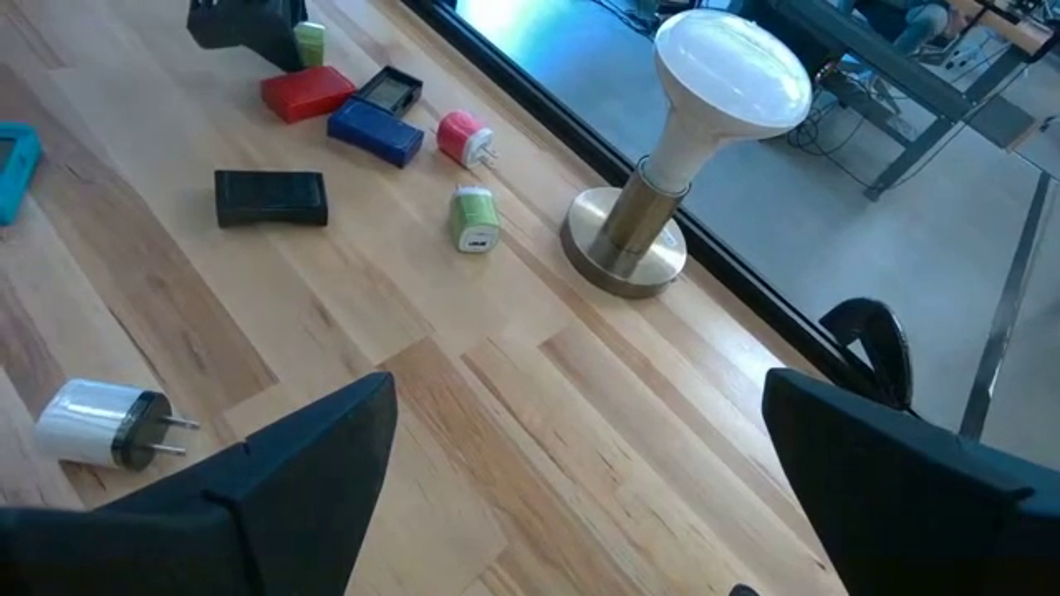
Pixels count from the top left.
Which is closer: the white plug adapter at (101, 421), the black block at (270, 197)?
The white plug adapter.
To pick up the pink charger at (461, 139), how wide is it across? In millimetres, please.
Around 45 mm.
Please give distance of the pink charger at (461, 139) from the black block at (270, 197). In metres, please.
Around 0.147 m.
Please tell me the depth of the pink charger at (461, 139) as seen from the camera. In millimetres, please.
Around 410 mm.
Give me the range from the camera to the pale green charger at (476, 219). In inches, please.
Around 14.0 in.
